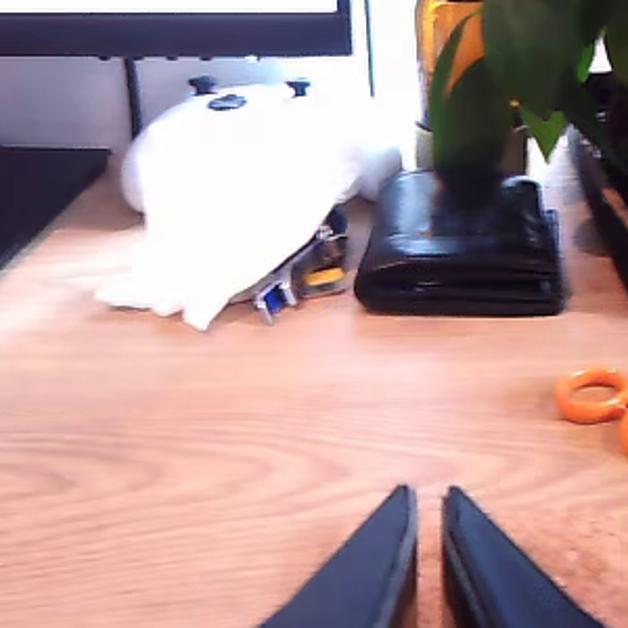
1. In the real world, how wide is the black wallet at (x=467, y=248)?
8.9 centimeters
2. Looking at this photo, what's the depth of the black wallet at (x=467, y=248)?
43.5 centimeters
